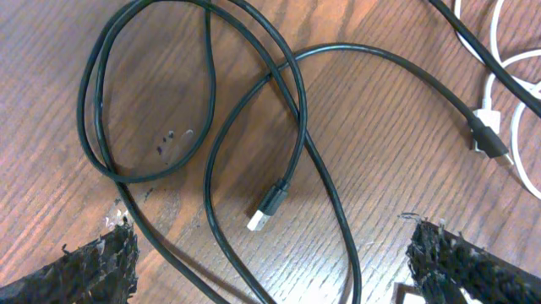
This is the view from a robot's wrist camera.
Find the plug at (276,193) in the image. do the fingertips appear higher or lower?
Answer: lower
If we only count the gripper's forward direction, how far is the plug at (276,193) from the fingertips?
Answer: approximately 0.065 m
